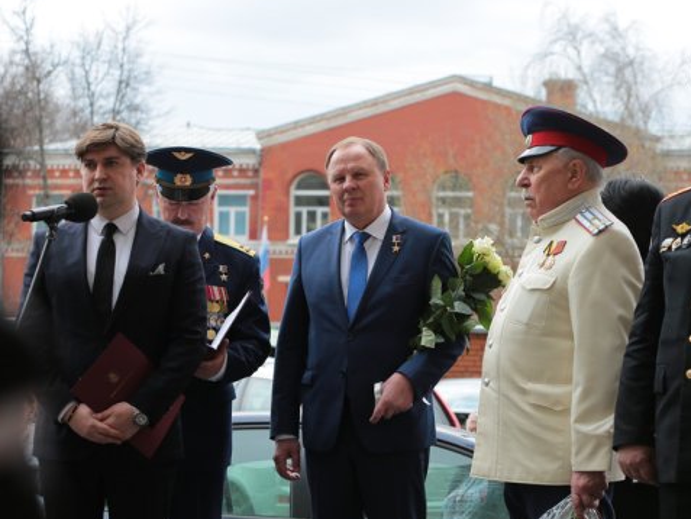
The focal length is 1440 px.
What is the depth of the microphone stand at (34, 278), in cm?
500.8
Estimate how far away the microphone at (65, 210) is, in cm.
481.2
